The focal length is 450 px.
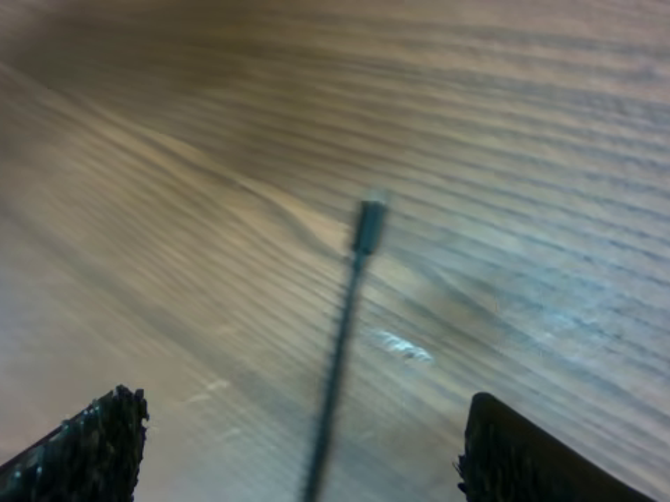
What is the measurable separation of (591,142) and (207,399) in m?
0.183

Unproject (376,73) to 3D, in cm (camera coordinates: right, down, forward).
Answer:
(1.8, -7.9, 20.0)

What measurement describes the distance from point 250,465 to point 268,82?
0.558 feet

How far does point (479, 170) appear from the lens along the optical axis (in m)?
0.180

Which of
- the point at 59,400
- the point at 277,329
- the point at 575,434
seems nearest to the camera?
the point at 575,434

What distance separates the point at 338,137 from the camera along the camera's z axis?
0.199 m

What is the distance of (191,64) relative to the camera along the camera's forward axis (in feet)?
0.750

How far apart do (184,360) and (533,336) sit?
0.142 metres

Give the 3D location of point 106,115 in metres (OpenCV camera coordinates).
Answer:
(-0.124, -0.074, 0.237)

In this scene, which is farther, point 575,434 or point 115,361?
point 115,361

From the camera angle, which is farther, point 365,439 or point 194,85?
point 194,85

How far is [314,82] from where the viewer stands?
0.207 metres

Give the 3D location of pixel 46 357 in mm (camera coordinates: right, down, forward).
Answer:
(-143, 53, 216)

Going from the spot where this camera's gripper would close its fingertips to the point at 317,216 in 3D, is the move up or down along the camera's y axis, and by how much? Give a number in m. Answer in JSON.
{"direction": "up", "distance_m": 0.049}

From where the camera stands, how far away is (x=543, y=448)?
7.0cm

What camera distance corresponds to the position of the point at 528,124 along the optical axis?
0.179 m

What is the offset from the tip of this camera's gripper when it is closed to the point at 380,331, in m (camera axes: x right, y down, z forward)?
(0.023, -0.003, 0.083)

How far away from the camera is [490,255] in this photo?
17.3 centimetres

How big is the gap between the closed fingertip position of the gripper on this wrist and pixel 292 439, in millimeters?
93

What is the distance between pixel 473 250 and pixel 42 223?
0.219 metres

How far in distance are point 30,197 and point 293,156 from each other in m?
0.156

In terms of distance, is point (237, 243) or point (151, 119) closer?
point (237, 243)

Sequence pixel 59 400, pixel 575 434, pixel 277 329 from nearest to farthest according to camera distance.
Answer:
pixel 575 434 < pixel 277 329 < pixel 59 400

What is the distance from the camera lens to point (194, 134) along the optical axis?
0.219m

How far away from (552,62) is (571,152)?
3.9 cm

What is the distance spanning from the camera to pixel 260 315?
0.629 ft

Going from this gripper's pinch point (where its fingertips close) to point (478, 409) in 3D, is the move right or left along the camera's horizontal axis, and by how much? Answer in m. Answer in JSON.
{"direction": "right", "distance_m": 0.034}
